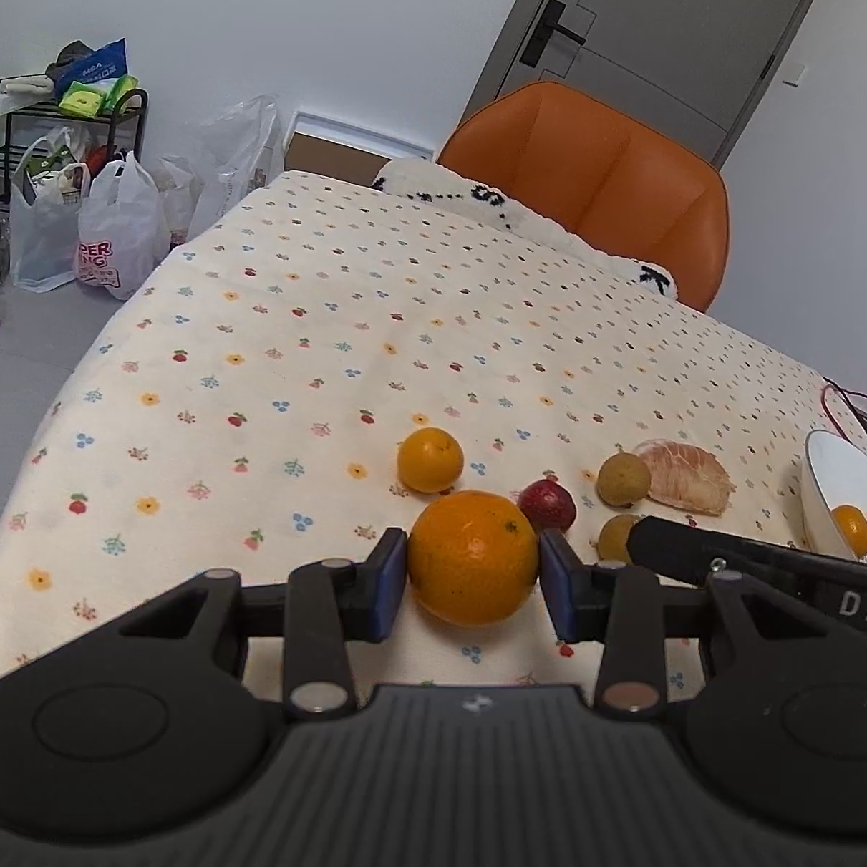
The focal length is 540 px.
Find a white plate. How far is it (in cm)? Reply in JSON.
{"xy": [838, 474], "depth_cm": 35.7}
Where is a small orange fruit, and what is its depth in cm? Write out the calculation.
Pixel: (472, 551)
Opposite edges: (466, 490), (478, 625)
Size in the image = √((478 - 466)² + (625 - 490)²) = 136 px
Actual size ≈ 3.8 cm
Depth = focal length · actual size / size in the image = 540 · 3.8 / 136 = 15.1 cm
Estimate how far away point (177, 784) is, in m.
0.040
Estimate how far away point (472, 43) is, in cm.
129.8
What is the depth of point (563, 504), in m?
0.206
